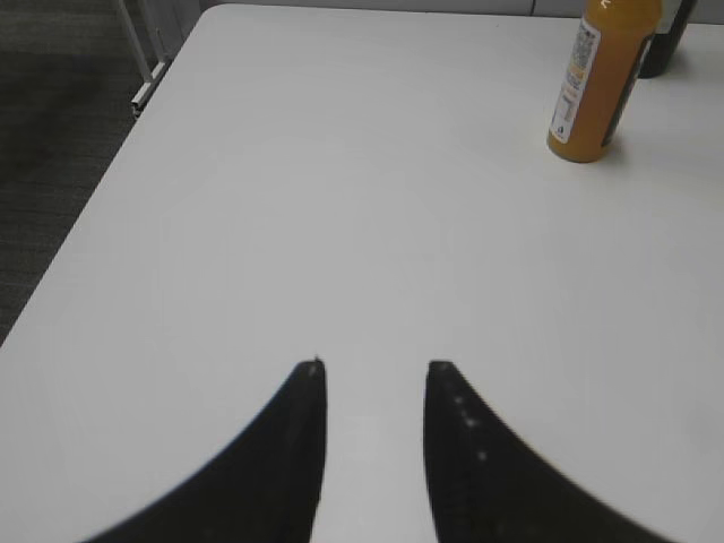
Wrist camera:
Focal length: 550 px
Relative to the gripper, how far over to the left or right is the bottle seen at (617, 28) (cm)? right: 17.8
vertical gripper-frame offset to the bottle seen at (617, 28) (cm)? up: 8.5
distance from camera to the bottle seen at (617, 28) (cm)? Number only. 40.5
